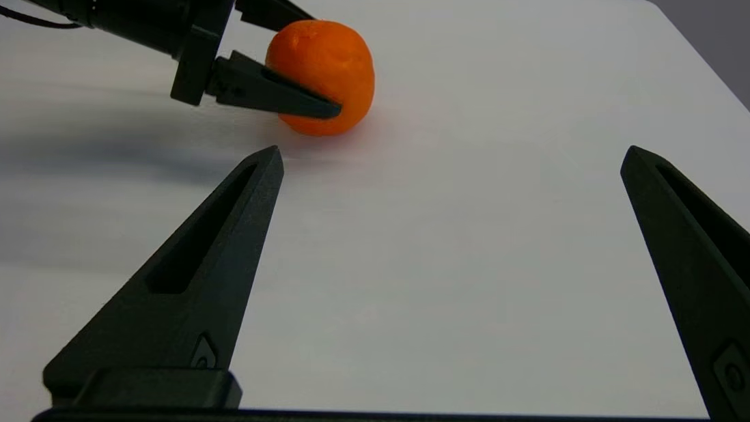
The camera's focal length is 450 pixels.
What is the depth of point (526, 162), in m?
0.346
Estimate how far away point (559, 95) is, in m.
0.415
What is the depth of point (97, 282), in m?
0.259
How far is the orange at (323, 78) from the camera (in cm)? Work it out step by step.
Physical size ≈ 8.4 cm
Opposite edges: (307, 19), (338, 134)
Size in pixels = √((338 - 307)² + (134 - 19)²) = 119 px
Depth = focal length × physical size / size in pixels = 450 × 8.4 / 119 = 31.8 cm
